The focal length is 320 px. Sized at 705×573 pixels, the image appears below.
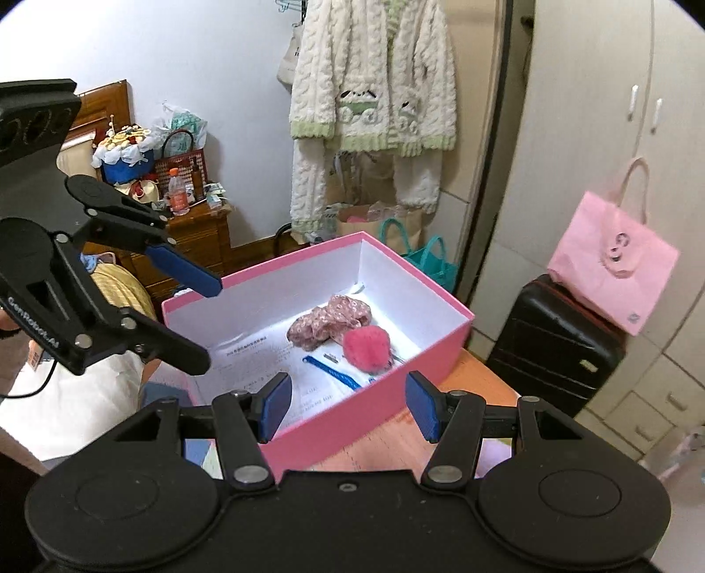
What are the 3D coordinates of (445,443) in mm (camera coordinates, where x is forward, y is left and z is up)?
(70, -23, -32)

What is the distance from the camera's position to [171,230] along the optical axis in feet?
3.254

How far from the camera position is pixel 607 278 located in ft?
2.026

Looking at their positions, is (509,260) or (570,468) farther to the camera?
(509,260)

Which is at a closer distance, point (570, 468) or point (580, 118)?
point (570, 468)

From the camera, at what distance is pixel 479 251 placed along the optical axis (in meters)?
1.169

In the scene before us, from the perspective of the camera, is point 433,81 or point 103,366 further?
point 433,81

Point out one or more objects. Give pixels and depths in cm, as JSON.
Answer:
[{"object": "fluffy red-pink ball", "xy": [366, 347], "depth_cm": 36.0}, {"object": "pink bag", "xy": [612, 269], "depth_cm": 60.7}, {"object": "black suitcase", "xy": [555, 334], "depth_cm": 71.4}, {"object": "pink box", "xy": [440, 352], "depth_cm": 32.7}, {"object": "knitted jacket", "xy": [375, 88], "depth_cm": 77.8}]

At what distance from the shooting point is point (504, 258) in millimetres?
985

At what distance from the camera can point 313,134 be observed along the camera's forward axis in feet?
2.626

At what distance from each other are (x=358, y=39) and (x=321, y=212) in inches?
22.74

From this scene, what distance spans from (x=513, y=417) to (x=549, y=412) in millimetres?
12

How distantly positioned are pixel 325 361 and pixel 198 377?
0.161 metres

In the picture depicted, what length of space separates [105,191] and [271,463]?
24.5 cm

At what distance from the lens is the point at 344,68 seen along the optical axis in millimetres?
723

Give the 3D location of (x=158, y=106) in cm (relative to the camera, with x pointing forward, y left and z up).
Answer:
(96.3, 74.7, 79.2)

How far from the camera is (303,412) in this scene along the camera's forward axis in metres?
0.354

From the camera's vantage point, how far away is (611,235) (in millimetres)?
603
